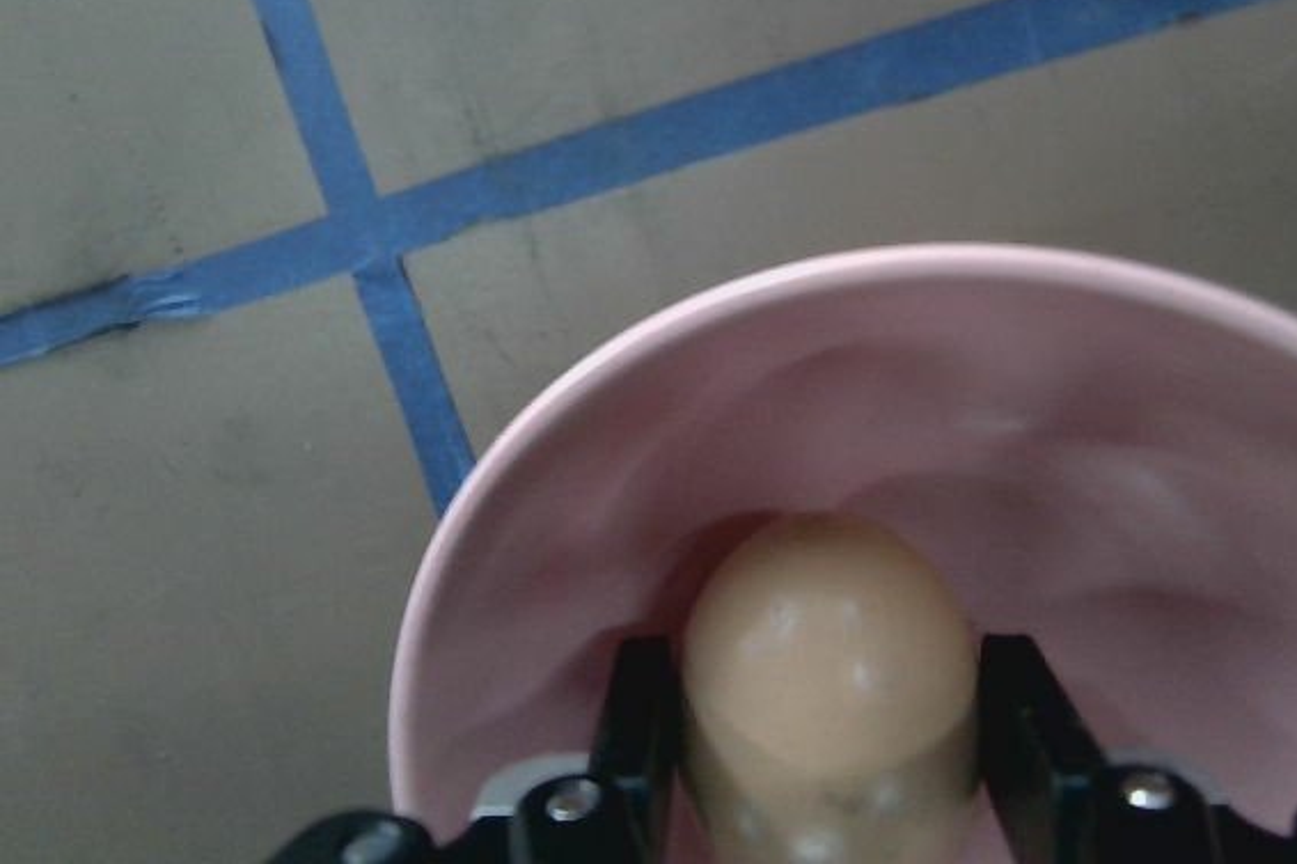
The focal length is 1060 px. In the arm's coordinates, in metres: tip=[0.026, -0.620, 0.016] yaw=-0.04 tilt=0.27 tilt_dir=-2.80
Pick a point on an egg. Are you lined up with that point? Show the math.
Egg: at (828, 647)
Going straight down, the gripper lands at: (821, 698)
Offset right in the image ~ 0.004 m
Offset up in the image ~ 0.021 m
Image right, in the arm's axes = (cos(yaw), sin(yaw)) = (cos(-0.04), sin(-0.04)) = (0.999, -0.040)
Image up, in the arm's axes = (-sin(yaw), cos(yaw)) = (0.040, 0.999)
Move = offset right * image right + offset up * image up = 0.004 * (0.999, -0.040) + 0.021 * (0.040, 0.999) = (0.005, 0.021) m
Target = tip + move = (0.026, -0.620) + (0.005, 0.021) = (0.031, -0.599) m
Distance to move = sqrt(0.005**2 + 0.021**2) = 0.022 m
Lined up (within 0.02 m)? 0.022 >= 0.02, so no
